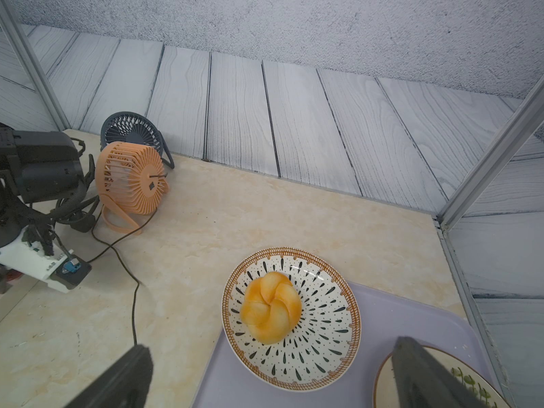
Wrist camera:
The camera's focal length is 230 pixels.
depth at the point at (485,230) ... 48.0cm
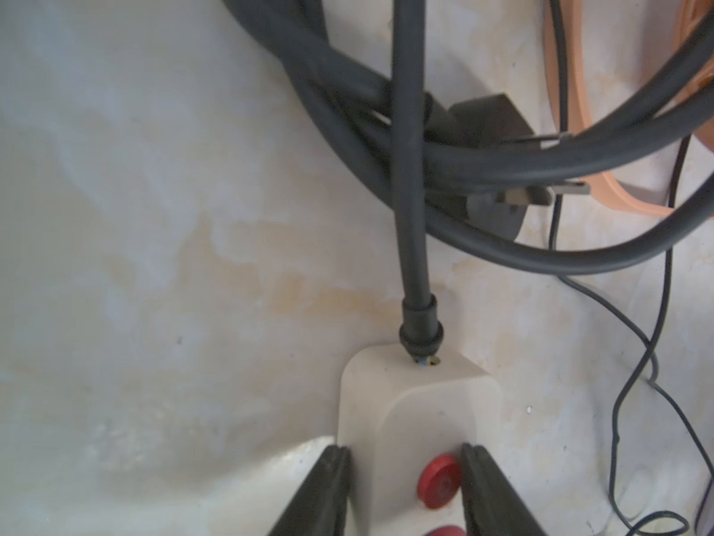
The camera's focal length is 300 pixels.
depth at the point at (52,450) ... 8.0cm
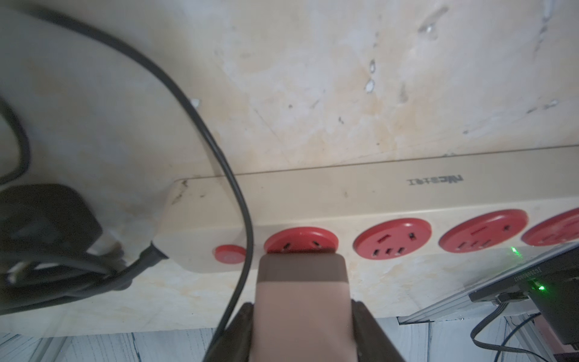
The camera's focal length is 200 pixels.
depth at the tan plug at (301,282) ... 8.1cm
